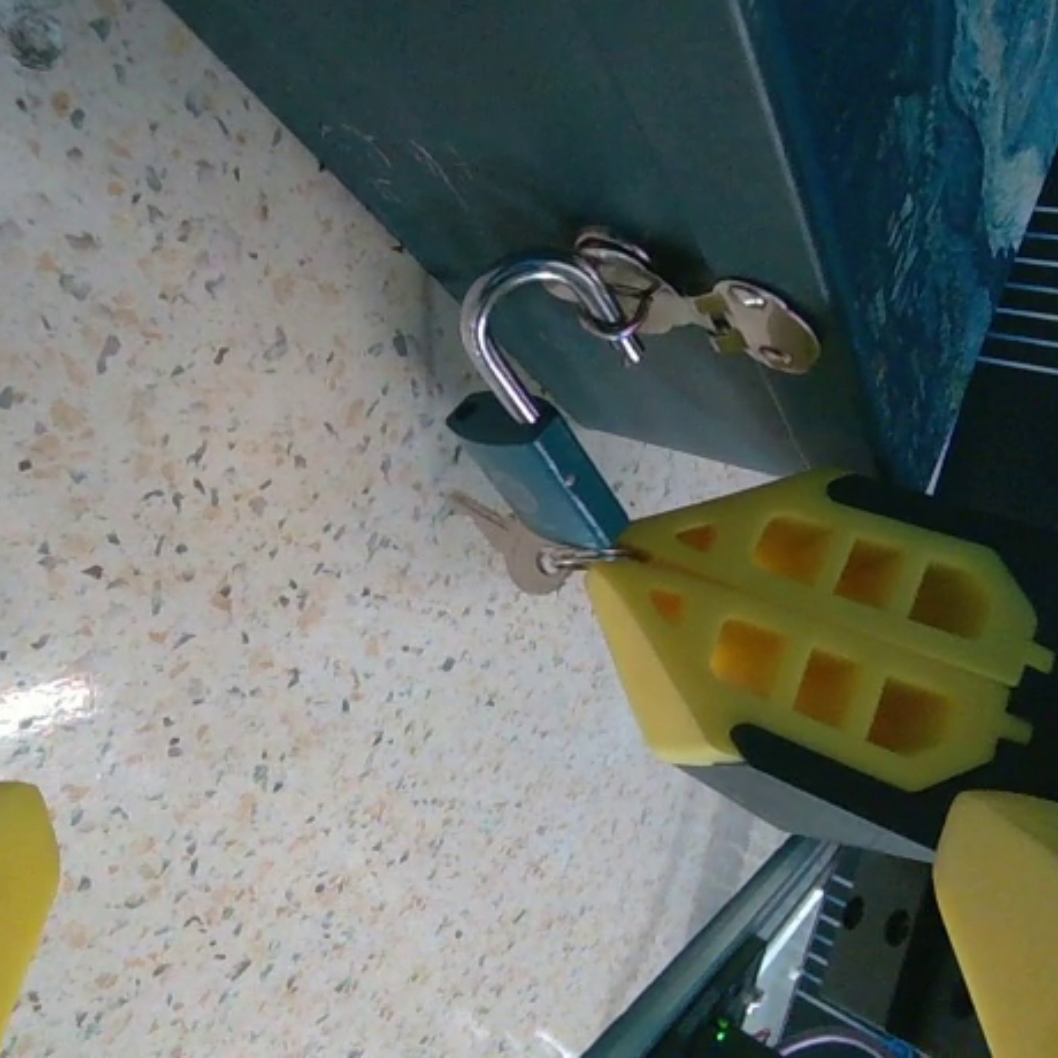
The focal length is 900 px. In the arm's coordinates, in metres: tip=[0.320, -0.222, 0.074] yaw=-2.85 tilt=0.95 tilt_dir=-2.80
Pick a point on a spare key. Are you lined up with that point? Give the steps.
Spare key: at (537, 564)
Spot straight below the gripper: (135, 636)
Gap right in the image ≈ 0.059 m
Gap up in the image ≈ -0.005 m, ignoring height (the point only appears above the landing spot because of the viewpoint)
Image right, in the arm's axes = (cos(yaw), sin(yaw)) = (cos(-2.85), sin(-2.85)) = (-0.958, -0.287)
Image up, in the arm's axes = (-sin(yaw), cos(yaw)) = (0.287, -0.958)
Move = gap right × image right + gap up × image up = 0.059 × (-0.958, -0.287) + (-0.005) × (0.287, -0.958) = (-0.058, -0.012) m
Target = tip + move = (0.320, -0.222) + (-0.058, -0.012) = (0.262, -0.234) m
Length of the move = √((-0.058)² + (-0.012)²) = 0.059 m
Lined up (within 0.02 m)? 0.059 ≥ 0.02, so no
